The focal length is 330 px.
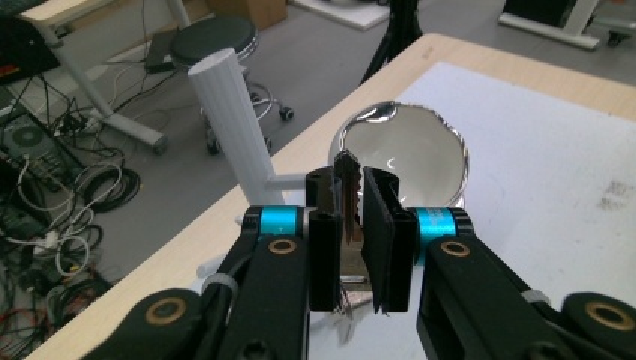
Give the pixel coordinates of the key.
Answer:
[347, 197]

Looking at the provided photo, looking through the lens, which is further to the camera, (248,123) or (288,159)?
(288,159)

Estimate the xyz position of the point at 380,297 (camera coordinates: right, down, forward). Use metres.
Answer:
(0.016, 0.030, 0.084)

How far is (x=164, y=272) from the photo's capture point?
370mm

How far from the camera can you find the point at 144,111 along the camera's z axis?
1662 millimetres

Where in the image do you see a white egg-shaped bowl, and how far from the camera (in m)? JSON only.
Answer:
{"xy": [405, 153], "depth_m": 0.353}

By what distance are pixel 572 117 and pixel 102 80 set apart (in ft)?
7.358

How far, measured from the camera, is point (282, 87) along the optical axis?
1.684 m

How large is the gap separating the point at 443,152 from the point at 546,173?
0.158 m

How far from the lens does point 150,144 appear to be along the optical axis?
4.573ft

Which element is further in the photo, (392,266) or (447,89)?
(447,89)

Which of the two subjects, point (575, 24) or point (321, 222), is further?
point (575, 24)

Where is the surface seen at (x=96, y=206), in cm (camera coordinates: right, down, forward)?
(-86.9, 10.2, 126.8)

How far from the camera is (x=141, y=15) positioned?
149.8 cm

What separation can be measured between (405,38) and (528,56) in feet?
2.641

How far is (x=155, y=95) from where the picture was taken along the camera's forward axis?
1.745 metres

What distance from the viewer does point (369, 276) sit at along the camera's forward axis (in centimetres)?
9.4

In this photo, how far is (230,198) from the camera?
433 millimetres

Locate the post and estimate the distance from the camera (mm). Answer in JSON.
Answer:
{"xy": [228, 113], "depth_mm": 131}

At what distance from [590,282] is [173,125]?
162.5cm
